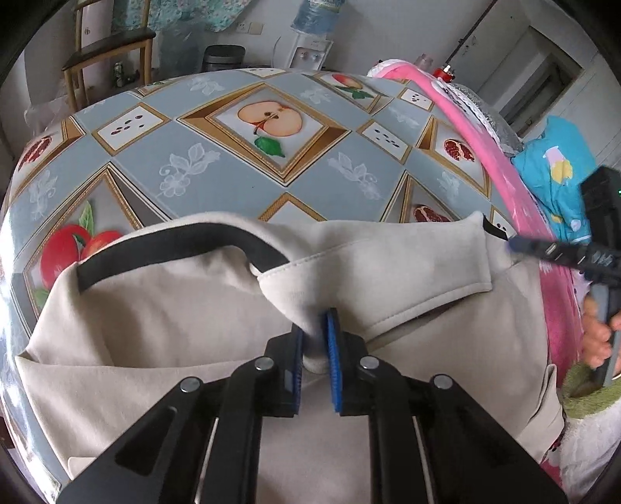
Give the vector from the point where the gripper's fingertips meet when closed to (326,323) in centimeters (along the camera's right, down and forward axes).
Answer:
(0.8, -0.6, -2.6)

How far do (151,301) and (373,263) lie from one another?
4.69 inches

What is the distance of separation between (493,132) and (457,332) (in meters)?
0.67

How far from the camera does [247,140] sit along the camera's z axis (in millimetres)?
180

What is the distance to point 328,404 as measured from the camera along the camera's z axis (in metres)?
0.10

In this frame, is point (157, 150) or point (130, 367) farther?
point (157, 150)

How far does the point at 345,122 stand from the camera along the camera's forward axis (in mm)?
241

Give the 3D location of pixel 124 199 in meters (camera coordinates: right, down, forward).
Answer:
(-0.128, -0.042, 0.124)

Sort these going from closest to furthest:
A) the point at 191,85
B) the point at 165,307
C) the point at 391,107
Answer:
1. the point at 165,307
2. the point at 191,85
3. the point at 391,107

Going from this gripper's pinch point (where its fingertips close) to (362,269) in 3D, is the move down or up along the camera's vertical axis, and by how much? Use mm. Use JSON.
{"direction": "up", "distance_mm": 30}

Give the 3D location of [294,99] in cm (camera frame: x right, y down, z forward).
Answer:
(-1.7, -18.8, 23.2)

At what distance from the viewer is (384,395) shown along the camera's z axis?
0.199 feet

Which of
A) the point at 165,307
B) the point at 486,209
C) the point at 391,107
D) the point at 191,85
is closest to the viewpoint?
the point at 165,307

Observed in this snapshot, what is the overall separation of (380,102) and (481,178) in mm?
199

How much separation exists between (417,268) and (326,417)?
10.0 cm

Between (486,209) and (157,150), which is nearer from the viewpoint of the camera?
(157,150)

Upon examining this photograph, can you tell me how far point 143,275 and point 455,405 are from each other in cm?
14.4

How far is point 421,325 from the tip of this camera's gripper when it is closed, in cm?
7.1

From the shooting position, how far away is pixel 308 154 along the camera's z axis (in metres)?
0.19

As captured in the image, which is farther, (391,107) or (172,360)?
(391,107)

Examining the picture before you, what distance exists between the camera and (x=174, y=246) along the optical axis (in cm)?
10.2

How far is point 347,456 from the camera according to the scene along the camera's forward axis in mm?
98

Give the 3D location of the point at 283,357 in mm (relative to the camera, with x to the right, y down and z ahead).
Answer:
(-9, 35, 82)

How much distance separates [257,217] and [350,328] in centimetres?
9.1

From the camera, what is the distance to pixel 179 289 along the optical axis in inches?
4.19

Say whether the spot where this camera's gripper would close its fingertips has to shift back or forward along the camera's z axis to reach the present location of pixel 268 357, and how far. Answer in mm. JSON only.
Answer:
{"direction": "back", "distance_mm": 52}

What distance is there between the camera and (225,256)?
11.4 centimetres
